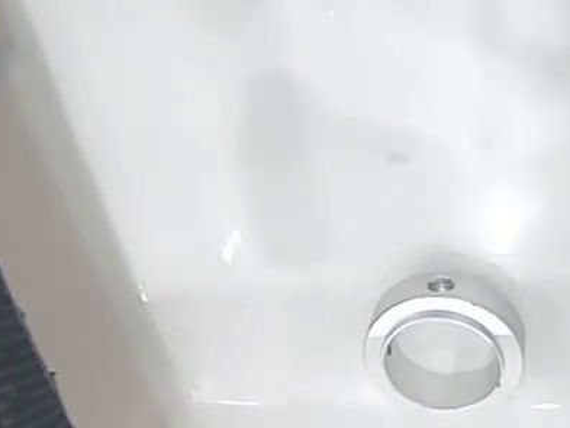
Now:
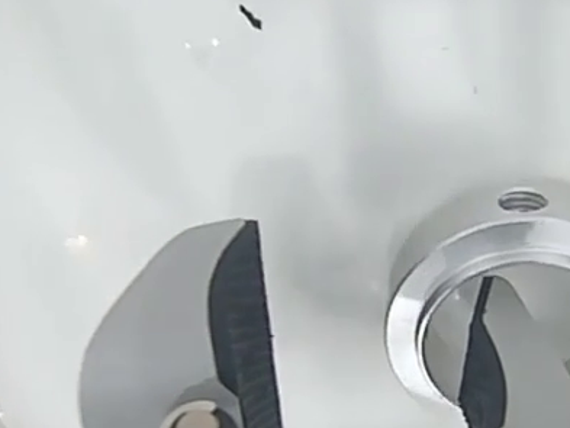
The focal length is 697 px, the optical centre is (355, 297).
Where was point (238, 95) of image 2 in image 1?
[339, 33]
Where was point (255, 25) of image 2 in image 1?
out of view
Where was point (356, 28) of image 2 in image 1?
out of view
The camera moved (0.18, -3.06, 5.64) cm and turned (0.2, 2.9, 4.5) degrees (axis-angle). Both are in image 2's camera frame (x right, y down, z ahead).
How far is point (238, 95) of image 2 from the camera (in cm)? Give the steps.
Match in image 1: (339, 33)
Lens distortion: small
With the camera's turn undone = (339, 33) rotated by (-0.2, -2.9, -4.5) degrees = (283, 38)
Disparity in y = 38 - 95 = -57 px
Pixels from centre = 38 - 297 = -259 px
Depth = (focal length * move down - pixels from centre * move ahead) / disparity = (697 * (-3.06) - (-259) * 5.64) / (-57) = (-2132.82 - (-1460.76)) / (-57) = -672.06 / (-57) = 11.8 cm
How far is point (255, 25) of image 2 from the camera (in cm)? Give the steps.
Match in image 1: out of view, so can't triangulate
Depth ≈ 10.8 cm
